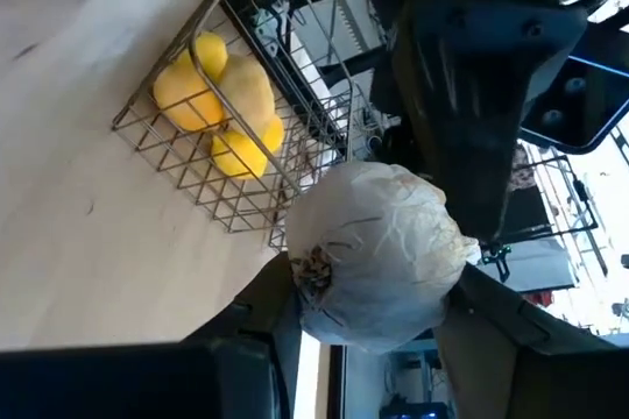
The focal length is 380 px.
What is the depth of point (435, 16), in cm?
12.7
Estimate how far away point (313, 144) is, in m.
0.662
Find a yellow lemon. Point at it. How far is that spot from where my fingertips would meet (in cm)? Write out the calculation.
Where the fingertips would meet: pixel (362, 272), depth ≈ 10.9 cm
Yellow lemon: pixel (231, 141), depth ≈ 40.4 cm
Ahead = object depth - fingertip depth = 40.4 - 10.9 = 29.5 cm
Right of the fingertips ≈ -11.1 cm
Down from the fingertips ≈ -8.9 cm
Straight-line distance = √(ahead² + right² + down²) = √(29.5² + (-11.1)² + (-8.9)²) = 32.8 cm
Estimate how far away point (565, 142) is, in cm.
19.0
